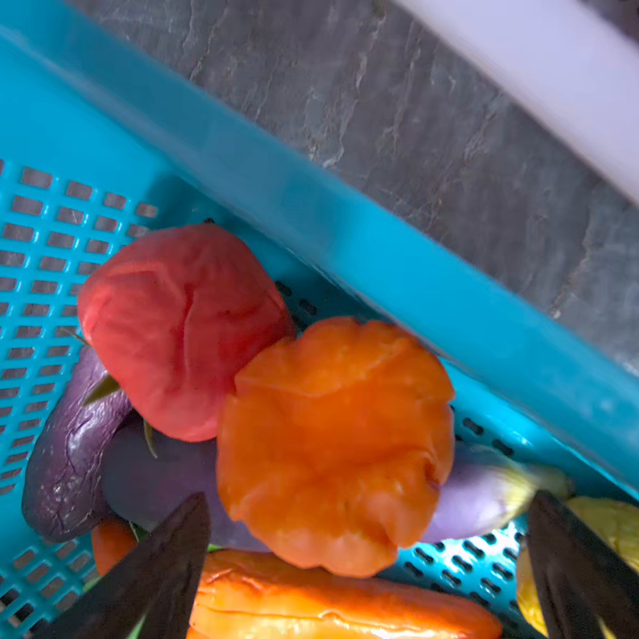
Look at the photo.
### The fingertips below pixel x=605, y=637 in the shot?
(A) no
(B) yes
(A)

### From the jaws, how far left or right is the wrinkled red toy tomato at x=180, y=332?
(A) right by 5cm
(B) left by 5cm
(B)

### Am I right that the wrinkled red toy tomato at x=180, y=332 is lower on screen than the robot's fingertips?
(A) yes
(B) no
(B)

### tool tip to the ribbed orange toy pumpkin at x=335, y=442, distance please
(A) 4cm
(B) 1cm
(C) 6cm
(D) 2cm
(D)

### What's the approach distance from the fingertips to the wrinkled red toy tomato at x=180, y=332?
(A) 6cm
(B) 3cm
(B)

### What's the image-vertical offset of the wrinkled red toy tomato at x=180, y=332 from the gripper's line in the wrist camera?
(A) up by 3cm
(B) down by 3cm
(A)

